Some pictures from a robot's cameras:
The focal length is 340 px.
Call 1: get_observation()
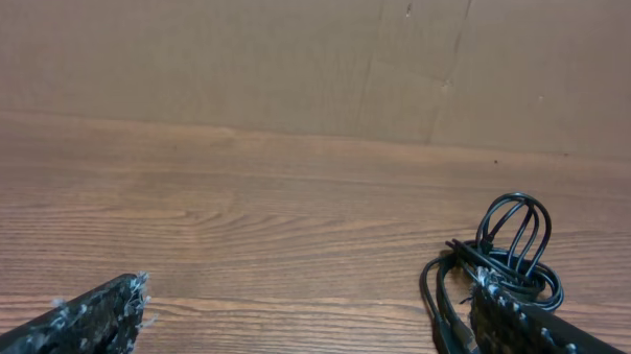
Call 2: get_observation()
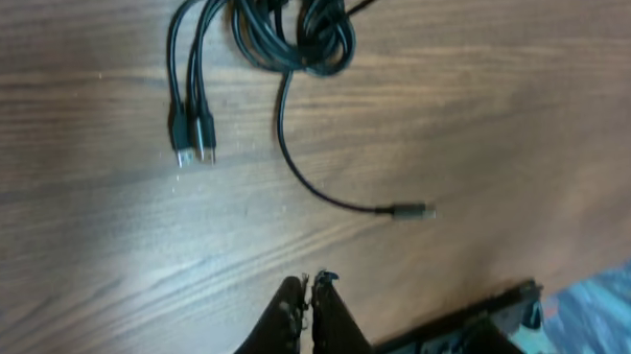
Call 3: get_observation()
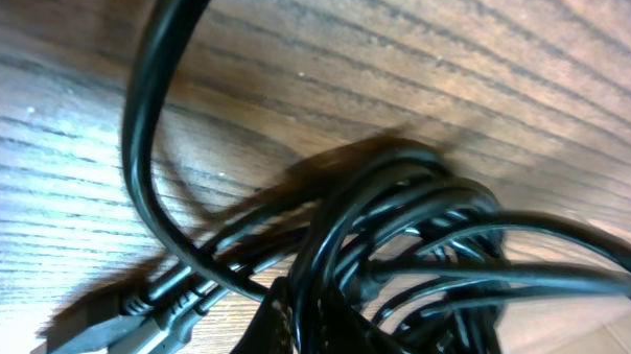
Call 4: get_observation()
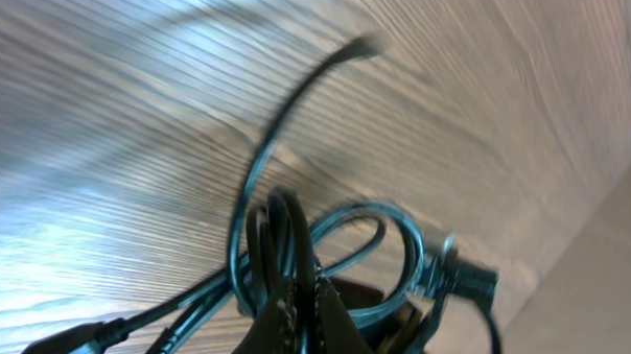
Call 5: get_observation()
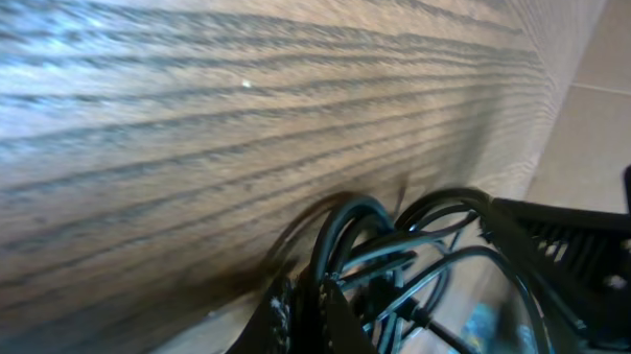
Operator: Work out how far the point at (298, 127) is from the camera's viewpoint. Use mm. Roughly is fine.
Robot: 89
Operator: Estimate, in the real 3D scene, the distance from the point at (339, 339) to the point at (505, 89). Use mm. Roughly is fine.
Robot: 265
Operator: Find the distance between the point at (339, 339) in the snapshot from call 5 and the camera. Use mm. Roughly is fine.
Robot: 62
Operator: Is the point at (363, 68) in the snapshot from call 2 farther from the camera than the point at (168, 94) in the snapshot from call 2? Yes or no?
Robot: yes
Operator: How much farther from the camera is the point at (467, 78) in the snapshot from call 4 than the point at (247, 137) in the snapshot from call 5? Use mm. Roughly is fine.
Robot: 275
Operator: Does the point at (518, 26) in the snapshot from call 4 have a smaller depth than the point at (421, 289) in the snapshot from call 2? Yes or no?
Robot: yes
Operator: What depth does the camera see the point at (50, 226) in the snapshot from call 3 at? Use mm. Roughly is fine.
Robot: 77
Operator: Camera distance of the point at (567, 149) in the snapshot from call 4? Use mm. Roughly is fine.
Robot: 570
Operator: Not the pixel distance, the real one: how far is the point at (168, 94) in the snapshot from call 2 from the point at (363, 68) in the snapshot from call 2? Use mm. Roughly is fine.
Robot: 160
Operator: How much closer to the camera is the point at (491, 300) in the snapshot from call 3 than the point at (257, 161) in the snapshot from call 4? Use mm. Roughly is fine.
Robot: 145
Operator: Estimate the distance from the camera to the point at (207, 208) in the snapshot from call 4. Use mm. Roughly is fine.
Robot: 259
